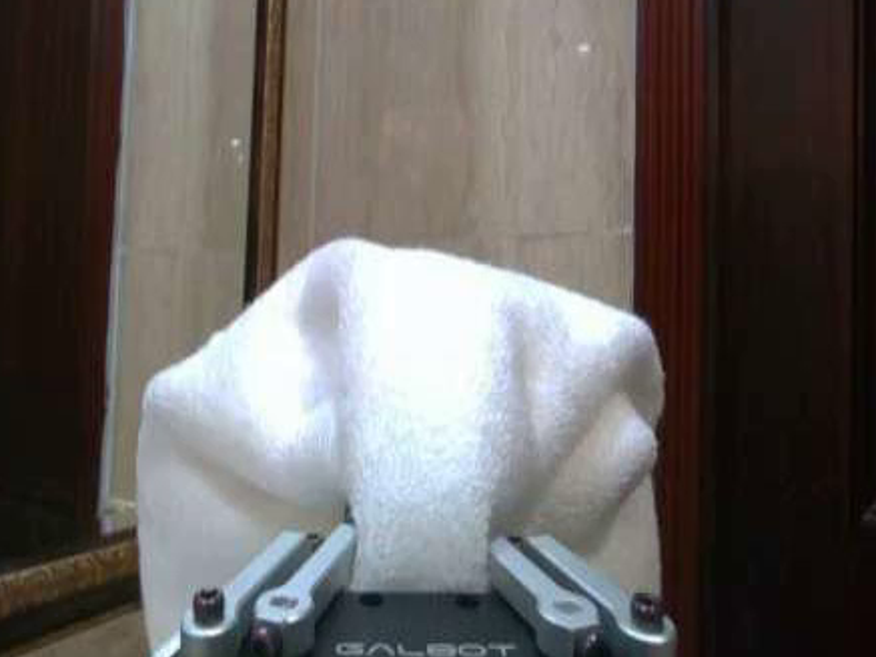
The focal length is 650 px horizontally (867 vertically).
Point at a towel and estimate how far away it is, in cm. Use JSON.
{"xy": [468, 401], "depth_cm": 19.2}
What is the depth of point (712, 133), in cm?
57.9
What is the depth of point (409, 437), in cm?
18.7
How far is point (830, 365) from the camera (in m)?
0.61
